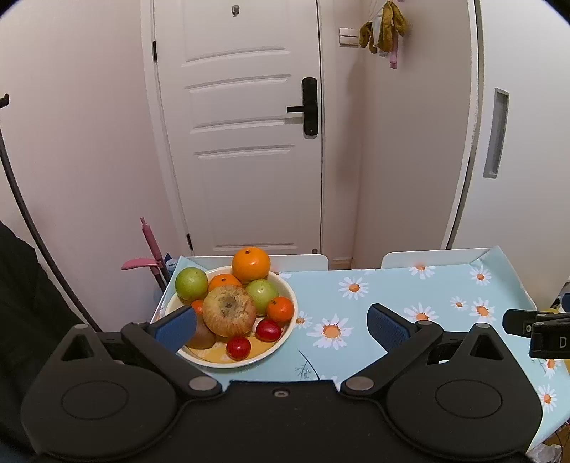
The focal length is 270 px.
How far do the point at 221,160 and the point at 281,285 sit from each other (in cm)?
98.5

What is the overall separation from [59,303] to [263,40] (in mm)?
1198

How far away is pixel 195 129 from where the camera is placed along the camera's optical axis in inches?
44.52

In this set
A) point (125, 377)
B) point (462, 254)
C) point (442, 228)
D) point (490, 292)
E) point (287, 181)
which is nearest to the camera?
point (125, 377)

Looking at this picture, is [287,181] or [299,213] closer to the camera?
[287,181]

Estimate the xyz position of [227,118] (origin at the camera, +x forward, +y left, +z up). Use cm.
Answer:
(110.3, 24.7, 59.4)

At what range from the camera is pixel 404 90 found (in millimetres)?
611

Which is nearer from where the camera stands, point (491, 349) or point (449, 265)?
point (491, 349)

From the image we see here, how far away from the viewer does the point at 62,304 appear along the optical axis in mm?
451

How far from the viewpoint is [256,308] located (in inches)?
13.51

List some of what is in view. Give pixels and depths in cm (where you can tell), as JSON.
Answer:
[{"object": "cream bowl", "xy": [263, 349]}, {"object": "blotchy apple", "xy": [230, 311], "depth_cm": 32.1}, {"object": "large orange", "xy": [250, 264], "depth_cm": 39.7}]

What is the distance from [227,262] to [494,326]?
49.5cm

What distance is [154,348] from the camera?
75 mm

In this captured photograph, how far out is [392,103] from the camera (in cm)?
72.1

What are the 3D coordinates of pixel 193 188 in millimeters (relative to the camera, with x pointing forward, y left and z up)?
(1308, 455, 303)

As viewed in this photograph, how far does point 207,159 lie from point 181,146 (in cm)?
15.1

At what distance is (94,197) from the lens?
73.8cm

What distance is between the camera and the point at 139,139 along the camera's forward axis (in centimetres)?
100.4
